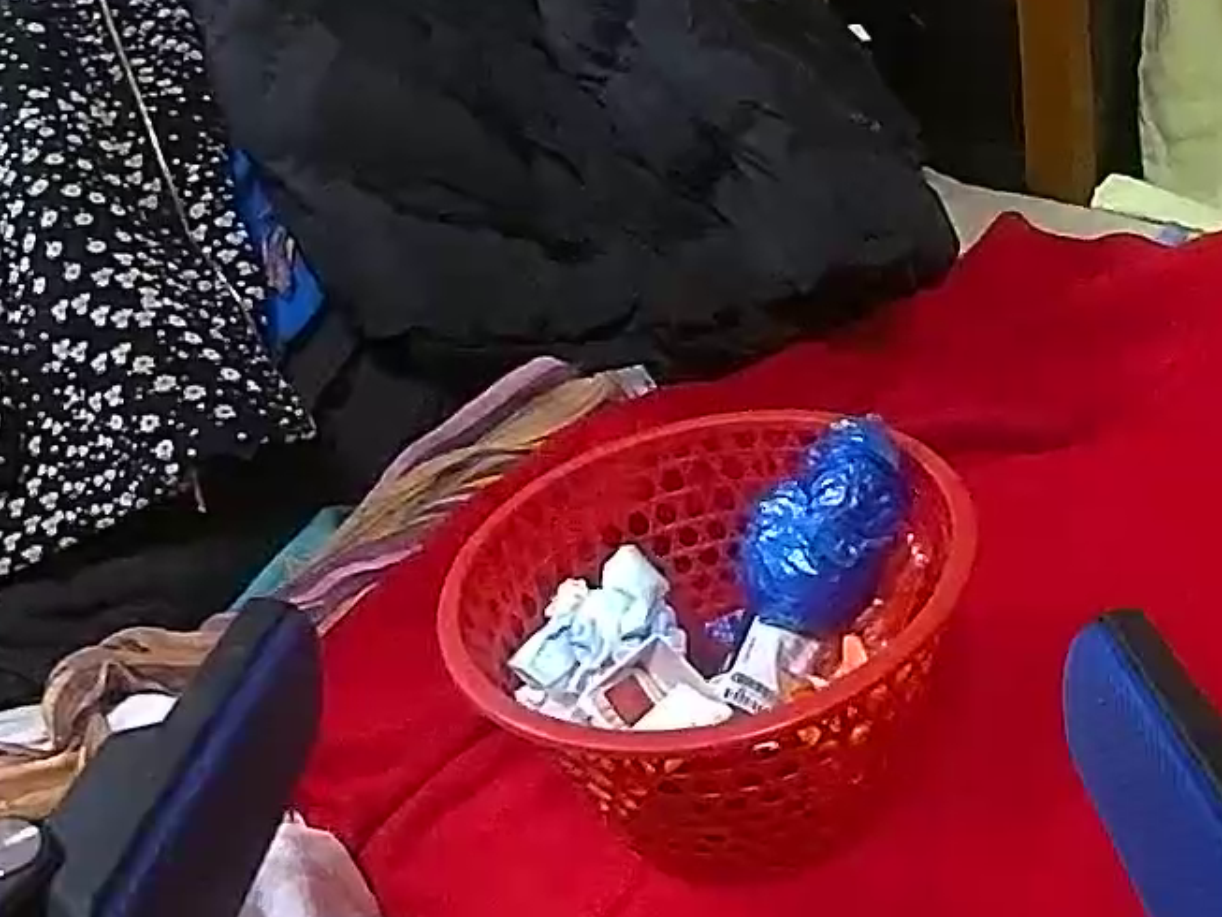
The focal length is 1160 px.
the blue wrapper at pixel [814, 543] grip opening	64 mm.
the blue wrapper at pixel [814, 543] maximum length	105 mm.
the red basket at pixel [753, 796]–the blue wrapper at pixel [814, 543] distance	122 mm.
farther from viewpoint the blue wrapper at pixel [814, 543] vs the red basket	The blue wrapper.
